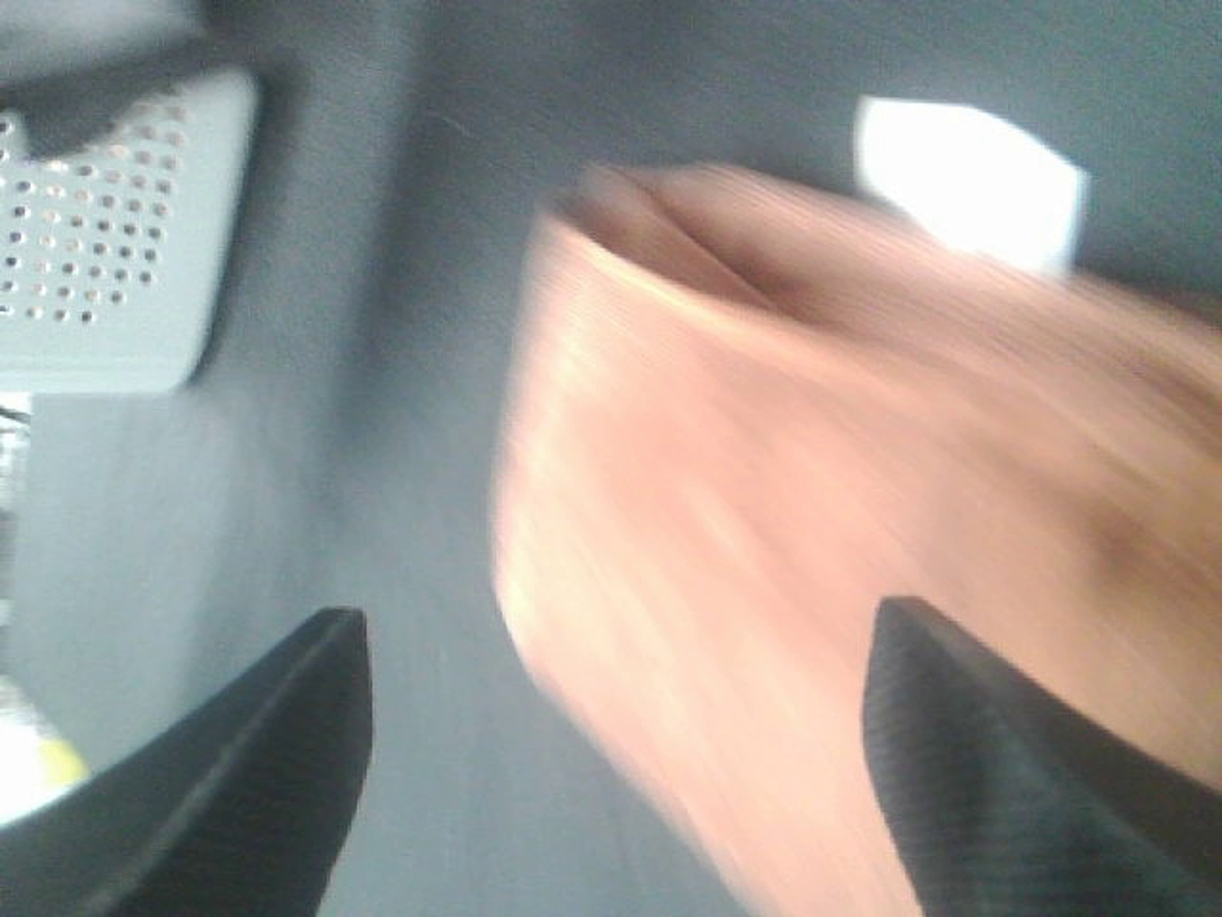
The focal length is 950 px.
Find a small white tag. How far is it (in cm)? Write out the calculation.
Pixel: (978, 182)
Edge pixels: (855, 145), (1080, 213)
Size in the image = sqrt((1080 - 855)^2 + (213 - 145)^2) = 235 px
Real size: about 5.2 cm
Distance from the camera = focal length * real size / size in the image = 950 * 5.2 / 235 = 21.0 cm
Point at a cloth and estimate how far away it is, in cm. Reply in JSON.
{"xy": [791, 411], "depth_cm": 22.7}
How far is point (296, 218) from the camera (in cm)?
38.6
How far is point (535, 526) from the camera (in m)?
0.284
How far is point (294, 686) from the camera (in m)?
0.095
